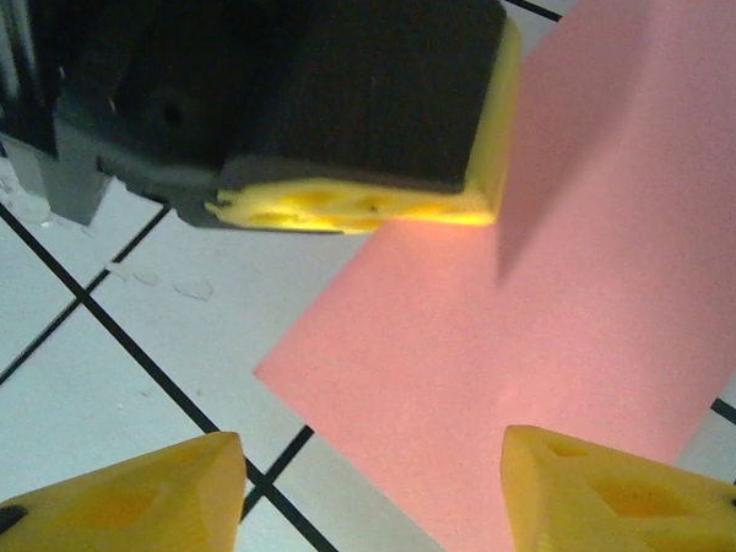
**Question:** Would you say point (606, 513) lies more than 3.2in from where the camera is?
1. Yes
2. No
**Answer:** 2.

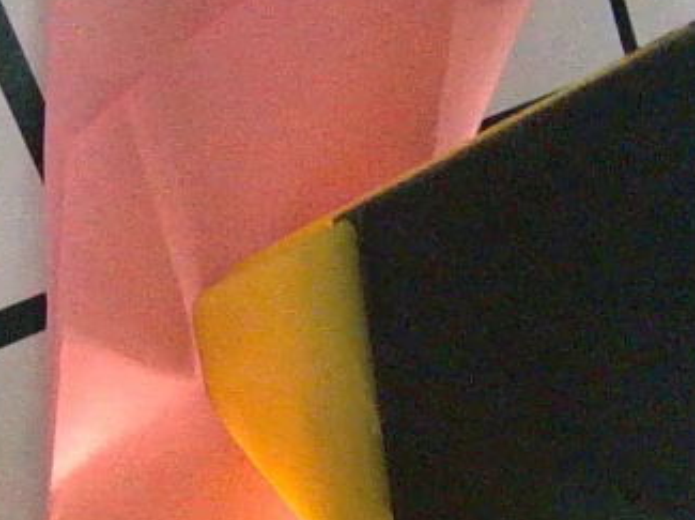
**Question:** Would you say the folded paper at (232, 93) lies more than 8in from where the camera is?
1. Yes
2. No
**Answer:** 2.

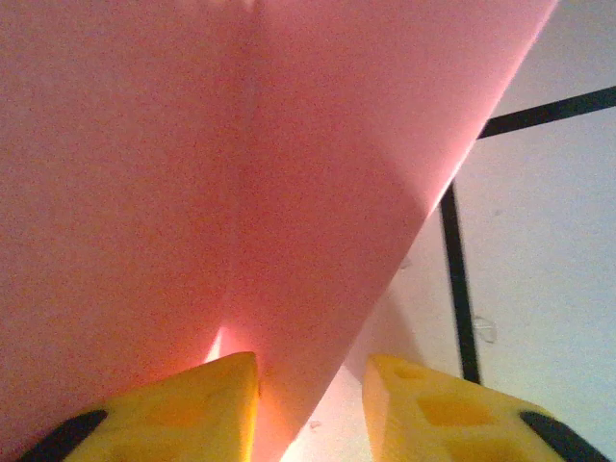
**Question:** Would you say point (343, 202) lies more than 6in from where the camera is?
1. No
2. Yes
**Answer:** 1.

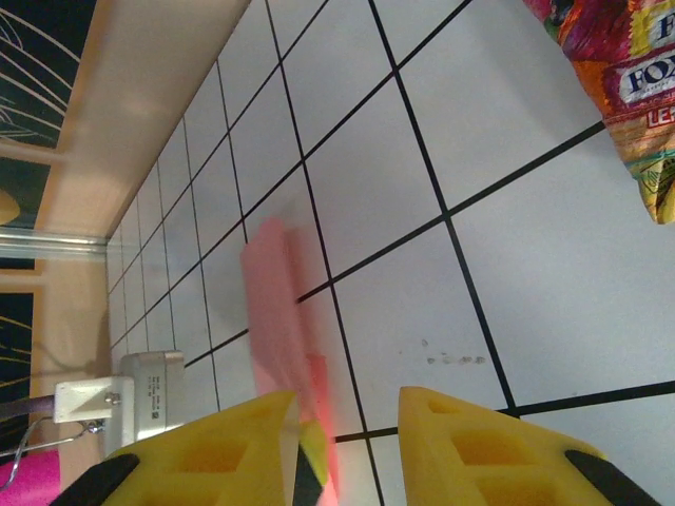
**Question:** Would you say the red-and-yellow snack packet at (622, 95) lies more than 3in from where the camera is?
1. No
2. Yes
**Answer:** 2.

